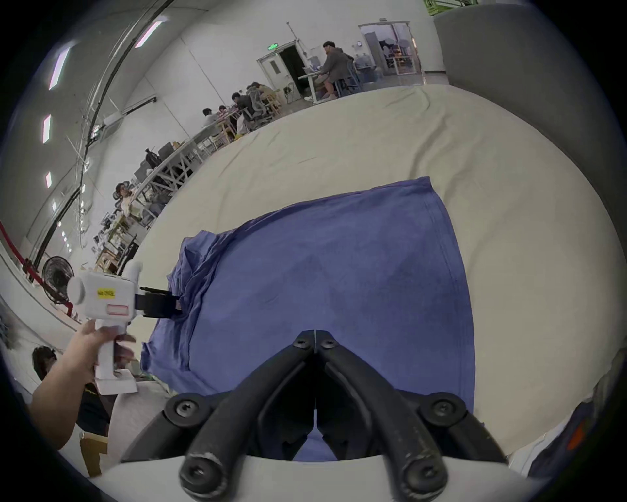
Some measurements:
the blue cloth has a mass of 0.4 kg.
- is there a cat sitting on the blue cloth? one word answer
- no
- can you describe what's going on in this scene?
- a blue cloth is spread out on a cream-covered surface, and a hand on the left holds a white handheld gripper at its bunched-up edge. another gripper's dark jaws are in the foreground. behind them is a big room with white walls, ceiling lights and people sitting at tables.
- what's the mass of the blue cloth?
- the blue cloth has a mass of 0.4 kg.
- How far apart, point to point, are the shirt at <339, 264> and the point at <428, 194>? Round it.
- 0.18 m
- Find the real distance, not the image one, between the point at <285, 125> and the point at <423, 313>. Round it.
- 1.00 m
- Depth reading at the point at <428, 194>? Round it.
- 0.24 m
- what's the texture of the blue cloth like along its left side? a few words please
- bunched up and wrinkled
- Please report the distance between the lens and the shirt at <339, 264>. Round it.
- 0.23 m
